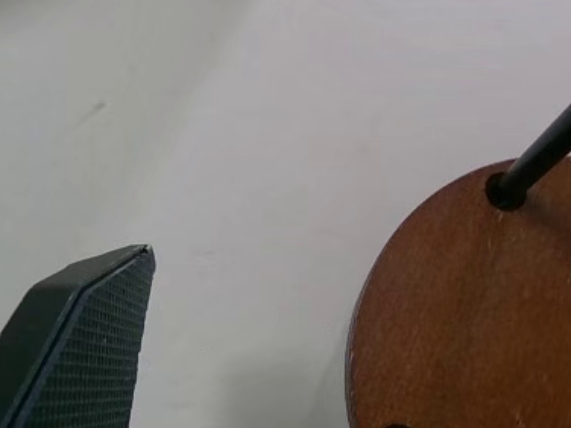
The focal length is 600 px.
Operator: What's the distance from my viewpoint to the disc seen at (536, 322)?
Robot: ~13.8 centimetres.
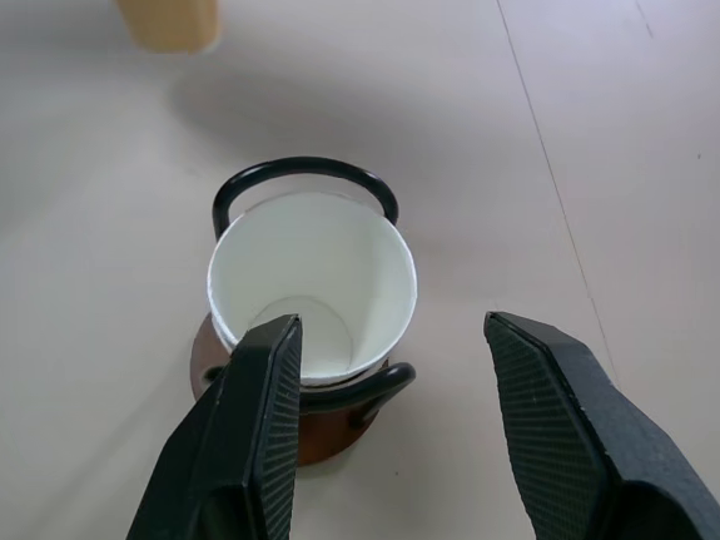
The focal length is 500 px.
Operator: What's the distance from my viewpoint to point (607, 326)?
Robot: ~30.5 centimetres.
